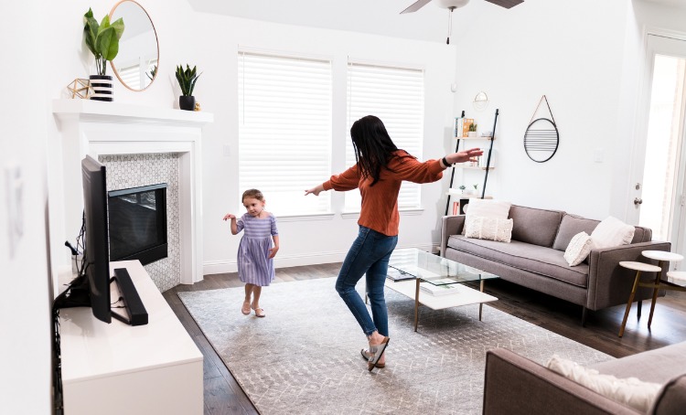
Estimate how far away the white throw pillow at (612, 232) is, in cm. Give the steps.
Edge pixels: (590, 235), (634, 235)
Real size ≈ 34.1 cm
Size in the image = 634 - 590 = 44 px
Focal length ≈ 520 px
Depth = focal length * real size / size in the image = 520 * 34.1 / 44 = 403.0 cm
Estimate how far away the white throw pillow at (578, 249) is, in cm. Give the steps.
Edge pixels: (587, 233), (568, 265)
Real size ≈ 28.6 cm
Size in the image = sqrt((587 - 568)^2 + (265 - 233)^2) = 37 px
Depth = focal length * real size / size in the image = 520 * 28.6 / 37 = 401.9 cm
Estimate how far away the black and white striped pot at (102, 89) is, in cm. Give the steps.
Edge pixels: (101, 75), (101, 101)
Real size ≈ 16.7 cm
Size in the image = 101 - 75 = 26 px
Depth = focal length * real size / size in the image = 520 * 16.7 / 26 = 334.0 cm
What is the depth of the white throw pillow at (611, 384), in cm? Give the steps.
Edge pixels: (546, 367), (657, 397)
Real size ≈ 34.9 cm
Size in the image = sqrt((657 - 546)^2 + (397 - 367)^2) = 115 px
Depth = focal length * real size / size in the image = 520 * 34.9 / 115 = 157.8 cm
